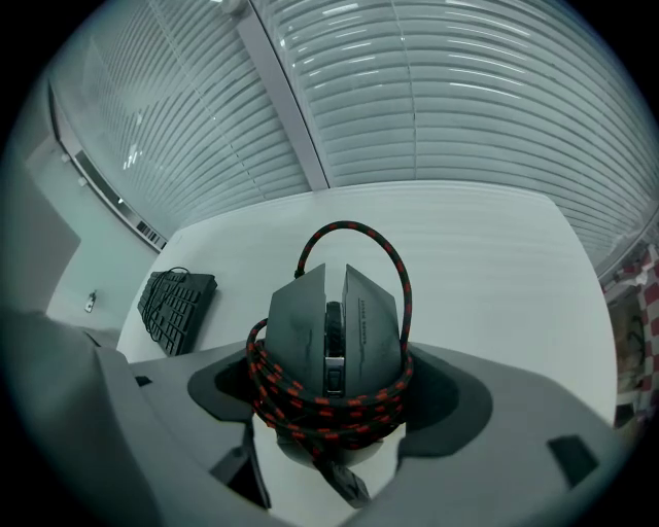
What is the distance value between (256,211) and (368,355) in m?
0.323

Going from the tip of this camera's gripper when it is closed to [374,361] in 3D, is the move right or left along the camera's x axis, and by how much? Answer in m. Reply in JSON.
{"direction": "right", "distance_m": 0.031}

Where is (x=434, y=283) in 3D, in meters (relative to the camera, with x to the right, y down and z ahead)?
(0.093, 0.019, 0.124)

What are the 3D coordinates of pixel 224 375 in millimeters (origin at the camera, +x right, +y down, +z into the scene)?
(-51, 54, 56)

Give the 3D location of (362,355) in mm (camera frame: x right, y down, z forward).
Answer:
(18, 51, 77)

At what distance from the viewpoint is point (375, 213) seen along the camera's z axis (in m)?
0.193

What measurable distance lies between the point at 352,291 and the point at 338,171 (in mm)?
266

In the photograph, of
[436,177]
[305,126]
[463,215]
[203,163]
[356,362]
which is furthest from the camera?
[203,163]

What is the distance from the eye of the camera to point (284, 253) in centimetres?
19.9

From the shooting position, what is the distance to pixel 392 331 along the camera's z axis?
85 millimetres

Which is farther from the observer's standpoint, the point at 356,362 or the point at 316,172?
the point at 316,172

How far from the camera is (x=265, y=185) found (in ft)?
1.118

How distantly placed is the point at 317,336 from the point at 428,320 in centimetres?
9.2

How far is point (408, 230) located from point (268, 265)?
0.178m

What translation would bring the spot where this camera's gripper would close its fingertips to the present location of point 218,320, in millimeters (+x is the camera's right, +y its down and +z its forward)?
(-137, 22, 62)

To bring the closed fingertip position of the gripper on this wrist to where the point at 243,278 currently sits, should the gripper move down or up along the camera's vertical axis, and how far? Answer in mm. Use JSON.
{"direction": "up", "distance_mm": 32}

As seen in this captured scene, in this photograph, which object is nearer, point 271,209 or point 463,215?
point 463,215

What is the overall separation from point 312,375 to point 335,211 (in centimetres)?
20.0

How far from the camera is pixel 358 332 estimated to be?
84mm

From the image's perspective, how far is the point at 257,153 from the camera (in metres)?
0.274

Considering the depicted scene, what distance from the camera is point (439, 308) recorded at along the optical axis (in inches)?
4.41

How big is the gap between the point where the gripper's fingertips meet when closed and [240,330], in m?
0.107

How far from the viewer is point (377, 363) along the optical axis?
0.075m

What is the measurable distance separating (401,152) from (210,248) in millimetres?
417

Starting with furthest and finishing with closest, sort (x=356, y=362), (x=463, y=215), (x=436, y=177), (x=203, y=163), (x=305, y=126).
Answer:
(x=203, y=163) → (x=436, y=177) → (x=305, y=126) → (x=463, y=215) → (x=356, y=362)

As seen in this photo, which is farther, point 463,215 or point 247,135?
point 247,135

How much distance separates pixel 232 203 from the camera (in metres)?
0.399
